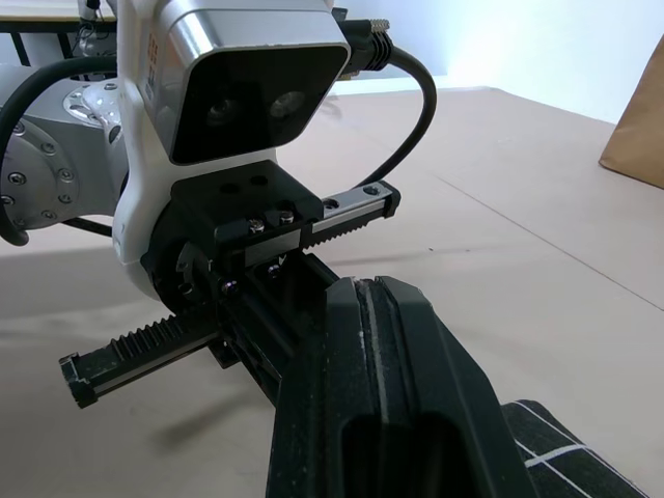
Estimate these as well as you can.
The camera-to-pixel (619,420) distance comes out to 188 millimeters.
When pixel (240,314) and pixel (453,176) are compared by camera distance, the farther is pixel (453,176).
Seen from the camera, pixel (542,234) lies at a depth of 330 millimeters.
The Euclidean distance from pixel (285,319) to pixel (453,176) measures 346 millimeters.
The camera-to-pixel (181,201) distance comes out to 121 millimeters.
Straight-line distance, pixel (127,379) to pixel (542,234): 319 millimeters.
